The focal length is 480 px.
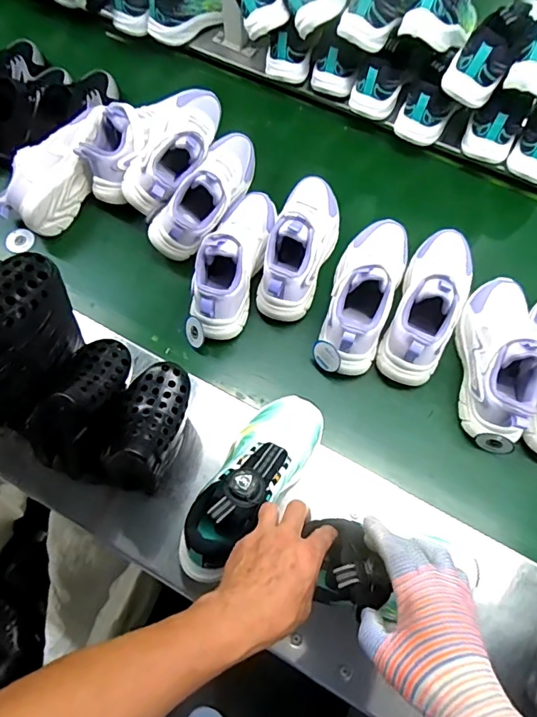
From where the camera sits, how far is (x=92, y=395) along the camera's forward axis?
487mm

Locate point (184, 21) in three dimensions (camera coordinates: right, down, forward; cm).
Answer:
(-15.4, -62.0, 88.7)

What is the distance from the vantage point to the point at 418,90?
762 millimetres

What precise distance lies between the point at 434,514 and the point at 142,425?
1.228 feet

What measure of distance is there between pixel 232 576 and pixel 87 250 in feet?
1.961

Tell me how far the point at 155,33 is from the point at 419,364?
78.4 cm

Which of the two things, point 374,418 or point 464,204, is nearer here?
point 374,418

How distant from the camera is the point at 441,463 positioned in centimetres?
65.8

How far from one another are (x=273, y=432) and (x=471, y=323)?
0.335 metres

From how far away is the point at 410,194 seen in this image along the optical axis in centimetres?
89.7

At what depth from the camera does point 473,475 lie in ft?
2.165

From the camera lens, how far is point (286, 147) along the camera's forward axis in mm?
967

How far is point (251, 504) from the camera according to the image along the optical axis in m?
0.507

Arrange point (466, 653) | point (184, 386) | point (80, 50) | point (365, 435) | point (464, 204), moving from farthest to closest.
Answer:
point (80, 50), point (464, 204), point (365, 435), point (184, 386), point (466, 653)

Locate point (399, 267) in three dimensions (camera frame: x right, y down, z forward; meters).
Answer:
(0.197, -0.136, 0.721)

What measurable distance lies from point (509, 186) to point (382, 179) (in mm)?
219

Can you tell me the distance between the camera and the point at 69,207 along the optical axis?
781 millimetres

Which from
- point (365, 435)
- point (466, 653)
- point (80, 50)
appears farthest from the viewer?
point (80, 50)

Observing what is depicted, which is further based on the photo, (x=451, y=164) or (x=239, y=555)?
(x=451, y=164)

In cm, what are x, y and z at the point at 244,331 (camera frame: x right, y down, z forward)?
(-3.6, -4.1, 72.8)

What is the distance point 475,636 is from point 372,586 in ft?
0.312

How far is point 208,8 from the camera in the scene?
911 mm

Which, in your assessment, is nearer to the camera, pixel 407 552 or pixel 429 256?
pixel 407 552
